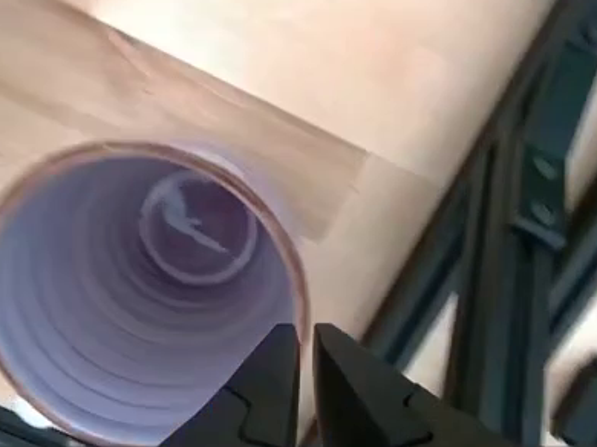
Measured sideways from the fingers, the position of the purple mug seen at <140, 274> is 0.06 m to the left.
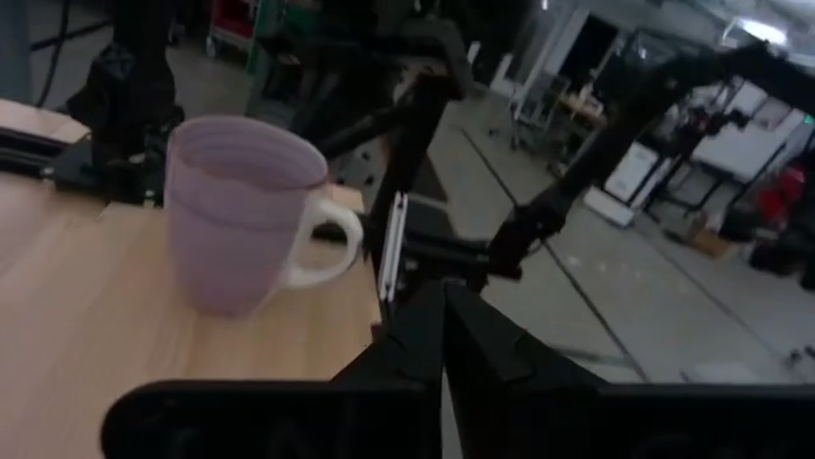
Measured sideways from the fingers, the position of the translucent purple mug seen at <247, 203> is 0.09 m to the left.
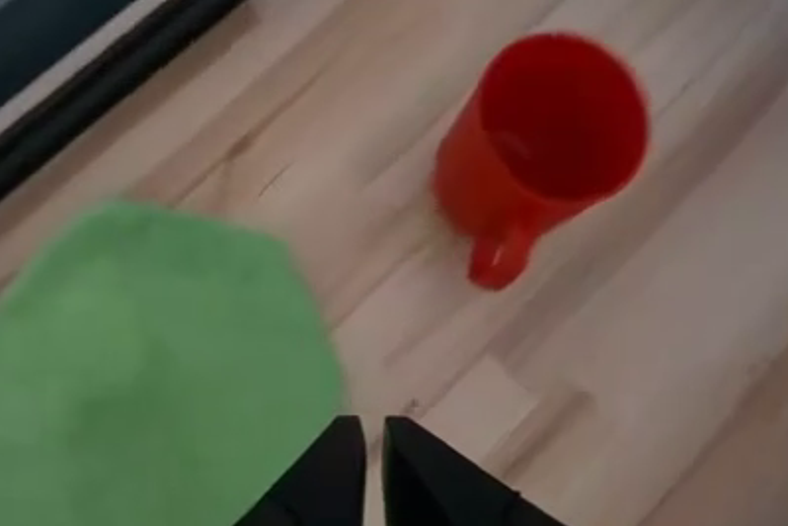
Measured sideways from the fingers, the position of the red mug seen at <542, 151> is 0.12 m to the right.
